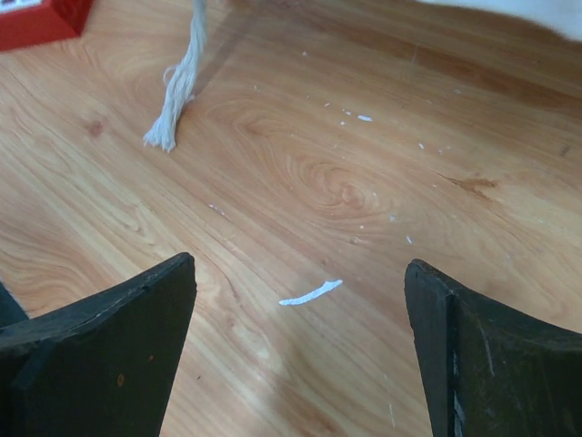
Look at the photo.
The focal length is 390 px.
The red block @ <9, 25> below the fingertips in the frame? No
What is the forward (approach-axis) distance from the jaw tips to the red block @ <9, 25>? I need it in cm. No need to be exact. Roughly 25 centimetres
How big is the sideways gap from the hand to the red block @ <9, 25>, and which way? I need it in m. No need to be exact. 0.25 metres to the left
